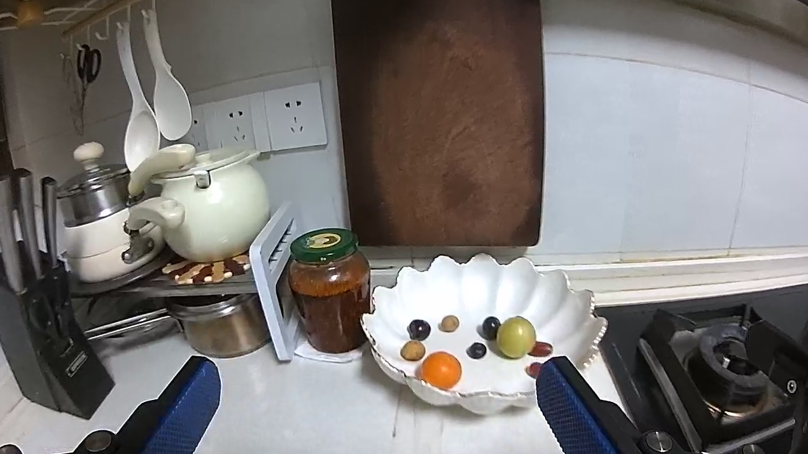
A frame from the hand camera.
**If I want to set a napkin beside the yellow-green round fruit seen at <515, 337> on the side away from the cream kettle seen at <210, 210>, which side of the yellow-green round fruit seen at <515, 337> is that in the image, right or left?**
right

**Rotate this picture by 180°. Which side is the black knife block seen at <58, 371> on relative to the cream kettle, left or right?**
right

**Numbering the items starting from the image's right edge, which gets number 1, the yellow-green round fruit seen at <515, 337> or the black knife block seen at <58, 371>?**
the yellow-green round fruit

